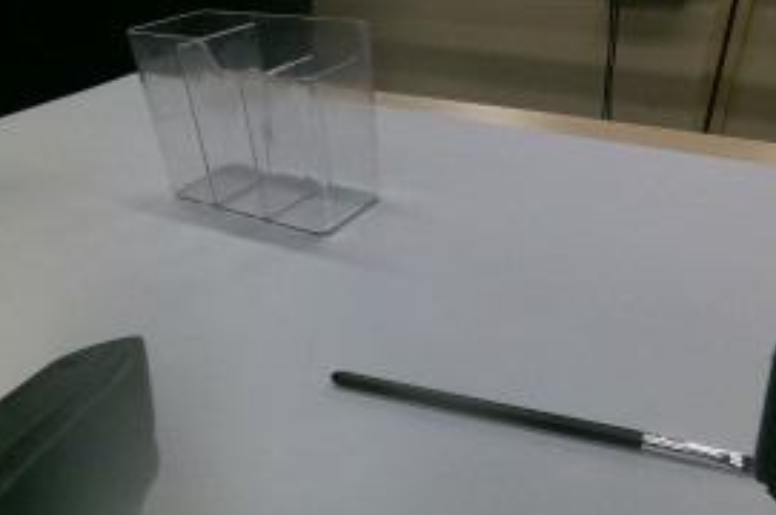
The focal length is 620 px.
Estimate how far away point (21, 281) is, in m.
0.322
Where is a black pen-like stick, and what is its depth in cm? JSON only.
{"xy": [542, 422], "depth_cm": 22.0}
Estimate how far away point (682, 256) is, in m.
0.304
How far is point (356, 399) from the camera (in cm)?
23.6
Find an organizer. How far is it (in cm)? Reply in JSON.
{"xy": [256, 81], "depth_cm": 30.4}
